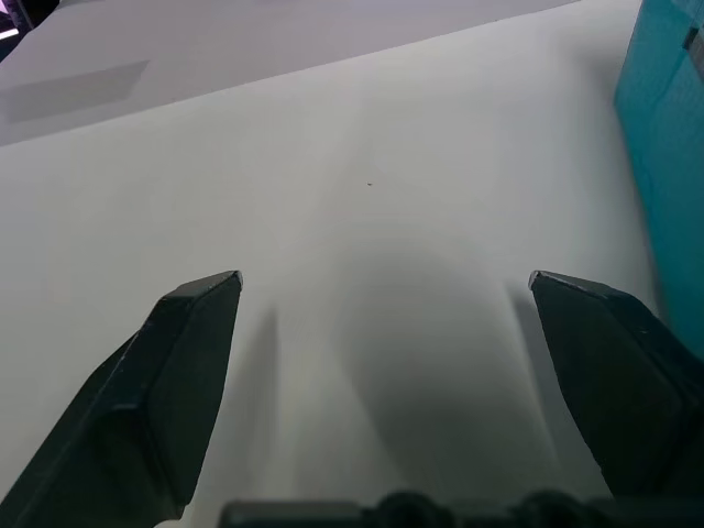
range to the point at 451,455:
10 centimeters
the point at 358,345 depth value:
12 centimeters
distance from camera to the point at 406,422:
11 centimeters
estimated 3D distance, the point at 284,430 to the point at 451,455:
4 centimeters
